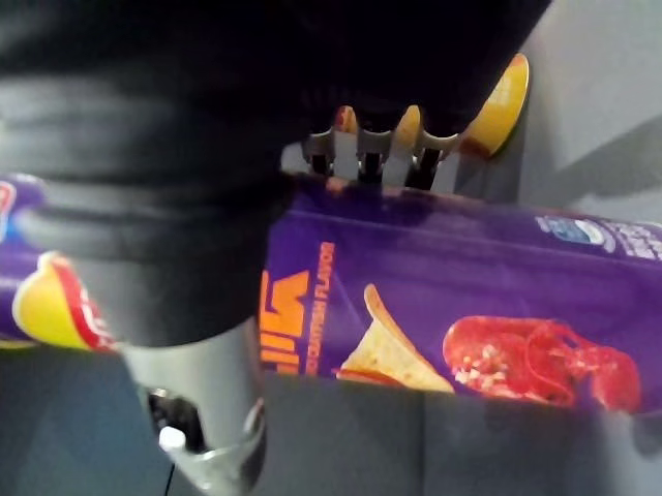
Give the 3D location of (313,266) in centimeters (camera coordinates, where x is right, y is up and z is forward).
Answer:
(-0.2, -0.1, 8.0)

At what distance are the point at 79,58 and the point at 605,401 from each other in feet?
0.421

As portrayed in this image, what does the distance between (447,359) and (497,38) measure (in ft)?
0.237

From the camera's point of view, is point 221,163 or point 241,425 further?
point 241,425

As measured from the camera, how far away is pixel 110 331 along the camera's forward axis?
60 mm

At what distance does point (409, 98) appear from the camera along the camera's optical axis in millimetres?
70

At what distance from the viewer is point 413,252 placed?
0.266 ft

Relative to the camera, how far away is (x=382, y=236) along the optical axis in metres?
0.082

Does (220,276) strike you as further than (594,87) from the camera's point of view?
No

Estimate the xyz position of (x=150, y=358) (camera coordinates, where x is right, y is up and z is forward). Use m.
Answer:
(-0.033, -0.019, 0.060)

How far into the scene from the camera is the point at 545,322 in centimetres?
8.1

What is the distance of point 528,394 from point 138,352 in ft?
0.304

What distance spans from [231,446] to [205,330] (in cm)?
3.2

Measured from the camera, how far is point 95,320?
8.3 centimetres

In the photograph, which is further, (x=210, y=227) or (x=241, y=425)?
(x=241, y=425)

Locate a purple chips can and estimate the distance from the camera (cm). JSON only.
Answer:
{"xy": [465, 310], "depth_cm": 8.1}

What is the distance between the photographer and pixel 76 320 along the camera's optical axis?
83mm

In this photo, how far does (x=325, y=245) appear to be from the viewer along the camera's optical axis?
3.16 inches
